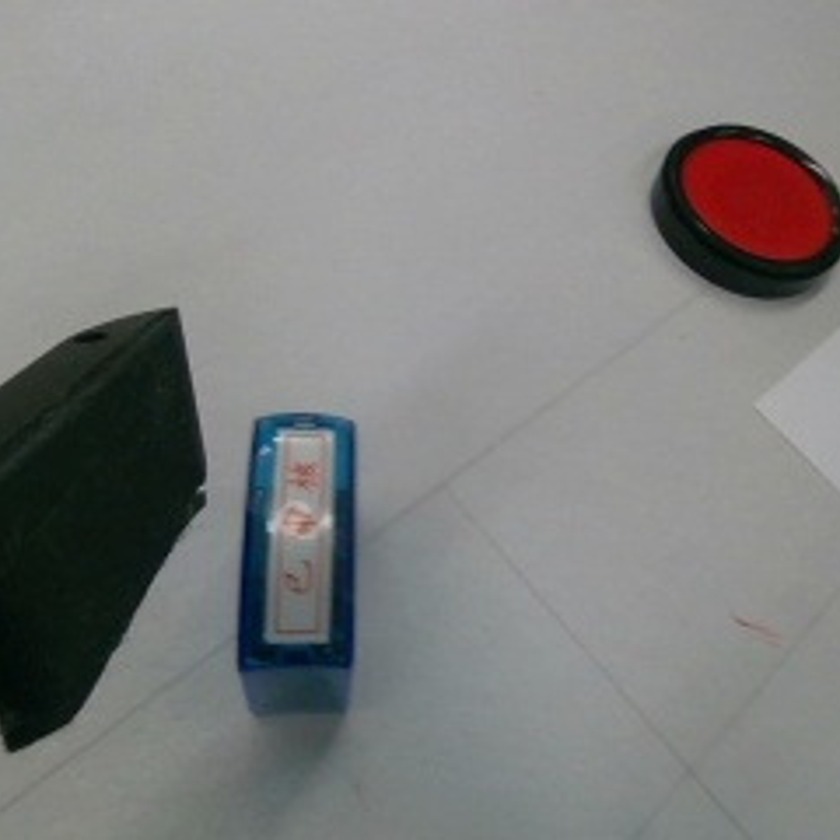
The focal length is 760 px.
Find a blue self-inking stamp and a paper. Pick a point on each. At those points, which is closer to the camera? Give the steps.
Blue self-inking stamp: pixel (299, 572), depth ≈ 12.7 cm
Paper: pixel (824, 404), depth ≈ 23.9 cm
Depths: 12.7 < 23.9
Answer: blue self-inking stamp
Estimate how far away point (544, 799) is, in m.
0.169
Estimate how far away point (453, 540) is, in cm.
19.3
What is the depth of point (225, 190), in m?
0.229
